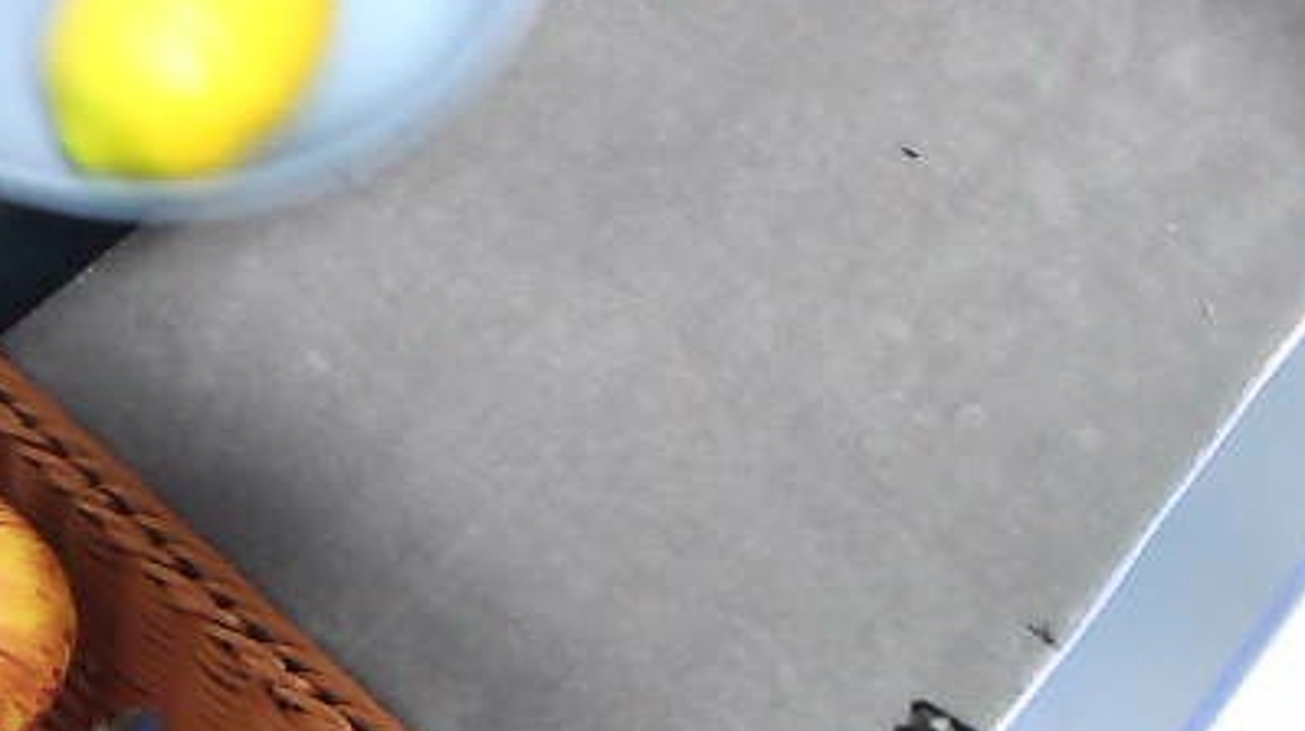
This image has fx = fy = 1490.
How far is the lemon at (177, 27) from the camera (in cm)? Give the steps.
True size ≈ 7.6 cm
Edges: (50, 27), (332, 27)
Size in pixels = 332 - 50 = 282 px
Depth = focal length × true size / size in pixels = 1490 × 7.6 / 282 = 40.2 cm
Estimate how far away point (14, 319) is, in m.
0.43
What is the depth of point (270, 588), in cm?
41.2
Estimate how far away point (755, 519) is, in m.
0.43
